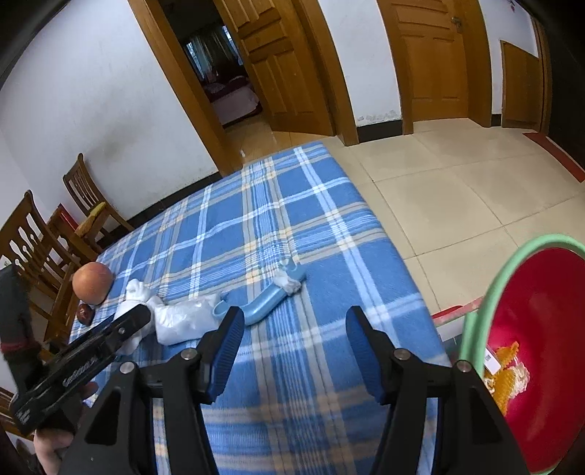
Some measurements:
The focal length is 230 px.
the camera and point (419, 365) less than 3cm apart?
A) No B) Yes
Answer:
A
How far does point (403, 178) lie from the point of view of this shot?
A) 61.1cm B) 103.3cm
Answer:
B
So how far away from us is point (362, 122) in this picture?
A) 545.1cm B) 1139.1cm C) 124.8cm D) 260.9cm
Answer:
C
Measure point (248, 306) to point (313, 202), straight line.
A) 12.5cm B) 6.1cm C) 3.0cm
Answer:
A
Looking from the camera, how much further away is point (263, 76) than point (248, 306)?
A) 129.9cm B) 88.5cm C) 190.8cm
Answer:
A
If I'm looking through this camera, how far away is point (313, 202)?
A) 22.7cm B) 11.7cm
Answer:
A
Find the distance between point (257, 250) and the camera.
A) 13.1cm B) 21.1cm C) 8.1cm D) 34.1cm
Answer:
B
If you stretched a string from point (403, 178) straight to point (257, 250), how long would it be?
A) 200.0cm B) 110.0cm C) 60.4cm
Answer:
B
